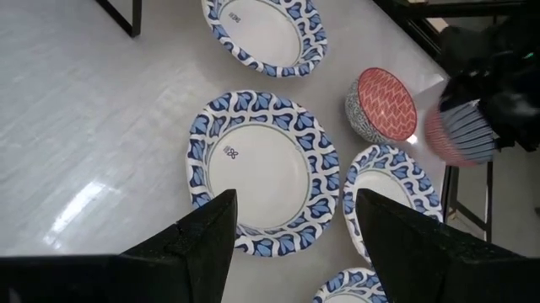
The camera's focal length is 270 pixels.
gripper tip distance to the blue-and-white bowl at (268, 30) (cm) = 37
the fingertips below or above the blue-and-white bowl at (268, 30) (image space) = below
